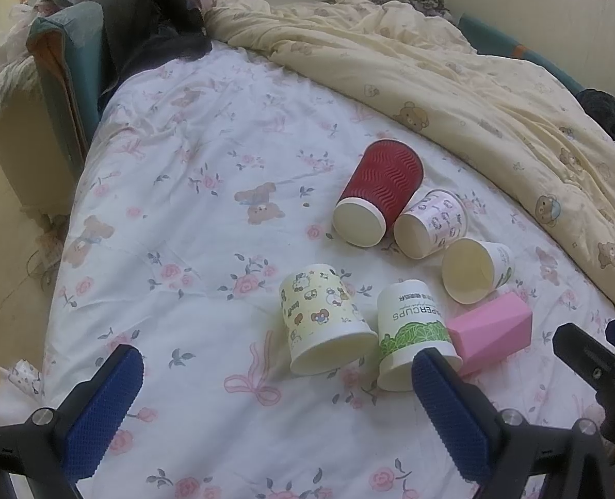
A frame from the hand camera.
[request] Judging by depth only, is pixel 467,250 nearer to the viewer than pixel 381,407?
[reply] No.
[request] Between the green-leaf cup seen at 413,335 and pixel 239,11, which is at greater depth?
[reply] pixel 239,11
[request] What's the z-distance of pixel 332,202 from the camera? Answer in m. Leave out the unit.
[reply] 0.390
[request] How far away from the viewer does pixel 281,481 sit? Answer in m. Leave out the unit.
[reply] 0.186
[request] In this picture, how far from the camera is pixel 17,347? Answer in m. Leave out the unit.
[reply] 0.581
